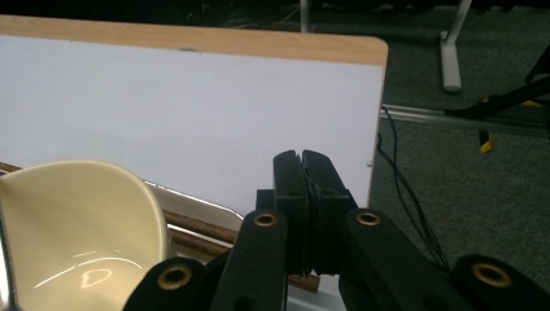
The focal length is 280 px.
Query: camera to pixel (509, 187) distance pls
Use a full sentence.
Result: The distance from the camera to pixel (509, 187) comes out to 91.5 cm.
Query: I'd like to know which is nearer the camera: pixel (511, 162) or the bowl @ (78, 219). Use a full sentence.
Result: Of the bowl @ (78, 219) and pixel (511, 162), the one nearer the lens is the bowl @ (78, 219).
Query: how far pixel (468, 185) from the bowl @ (78, 219)
Use a full sentence.
Result: From pixel (468, 185) to the bowl @ (78, 219) it is 108.7 cm.
Query: What distance is there between pixel (511, 162) and pixel (71, 209)? Use a full sentence.
Result: The Euclidean distance from pixel (511, 162) to pixel (71, 209) measures 124.9 cm.
